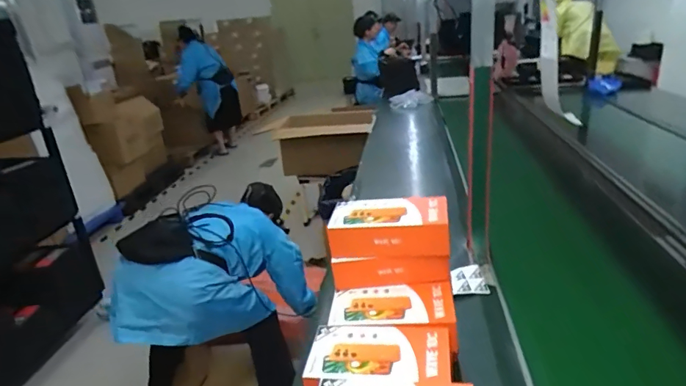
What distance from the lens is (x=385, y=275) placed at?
2.346 feet

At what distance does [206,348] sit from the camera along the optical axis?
1.739 meters

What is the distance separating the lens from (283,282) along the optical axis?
159.7 cm

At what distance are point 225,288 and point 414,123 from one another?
1956mm

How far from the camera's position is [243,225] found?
1460 millimetres

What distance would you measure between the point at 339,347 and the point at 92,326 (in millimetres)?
1958

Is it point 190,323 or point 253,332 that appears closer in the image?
point 190,323

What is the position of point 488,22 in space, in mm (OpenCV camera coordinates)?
(296, -346, 900)

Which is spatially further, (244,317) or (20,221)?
(20,221)

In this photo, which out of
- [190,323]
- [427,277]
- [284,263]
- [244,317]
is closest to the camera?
[427,277]

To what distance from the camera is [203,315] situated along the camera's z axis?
1.242m

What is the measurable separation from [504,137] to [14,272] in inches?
84.61

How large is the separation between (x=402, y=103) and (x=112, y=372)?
209.8 centimetres

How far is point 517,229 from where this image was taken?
179.4 centimetres

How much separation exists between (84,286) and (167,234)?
0.879 metres

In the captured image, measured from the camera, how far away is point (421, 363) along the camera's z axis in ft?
1.851

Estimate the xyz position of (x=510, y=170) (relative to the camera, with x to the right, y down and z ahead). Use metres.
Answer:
(0.766, -0.102, 2.026)

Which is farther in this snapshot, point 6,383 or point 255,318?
point 6,383

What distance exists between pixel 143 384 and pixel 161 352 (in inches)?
5.01

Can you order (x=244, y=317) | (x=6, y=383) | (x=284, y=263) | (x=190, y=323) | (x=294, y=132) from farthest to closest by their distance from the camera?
(x=294, y=132), (x=6, y=383), (x=284, y=263), (x=244, y=317), (x=190, y=323)

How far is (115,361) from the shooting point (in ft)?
5.942

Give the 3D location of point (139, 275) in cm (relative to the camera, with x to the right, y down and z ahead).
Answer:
(-56.6, 22.9, 123.1)

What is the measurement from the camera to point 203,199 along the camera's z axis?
143.1cm
